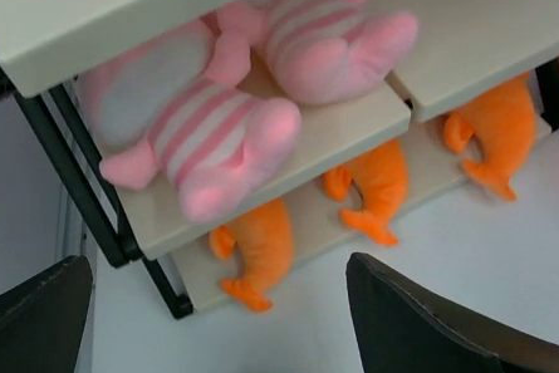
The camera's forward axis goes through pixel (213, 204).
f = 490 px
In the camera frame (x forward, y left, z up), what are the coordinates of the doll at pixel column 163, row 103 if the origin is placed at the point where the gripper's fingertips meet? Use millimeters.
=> [187, 35, 88]
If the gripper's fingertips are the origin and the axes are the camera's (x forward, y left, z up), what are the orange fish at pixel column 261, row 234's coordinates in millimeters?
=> [356, -49, -12]
